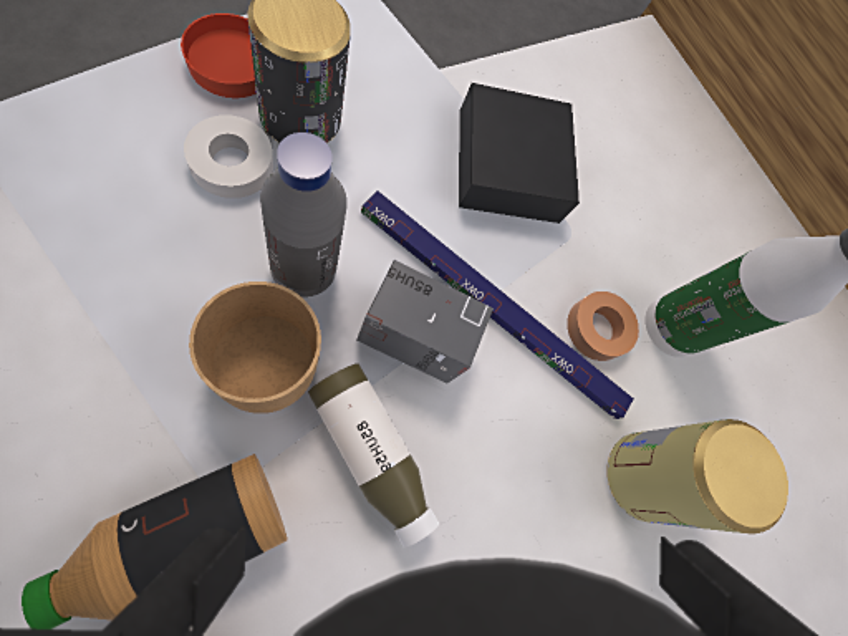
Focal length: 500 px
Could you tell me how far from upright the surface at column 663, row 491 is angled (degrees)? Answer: 0
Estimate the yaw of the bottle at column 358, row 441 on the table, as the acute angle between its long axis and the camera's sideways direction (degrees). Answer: 58
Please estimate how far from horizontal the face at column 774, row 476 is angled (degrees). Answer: 0
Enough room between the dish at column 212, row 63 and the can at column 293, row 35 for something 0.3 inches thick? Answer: nope
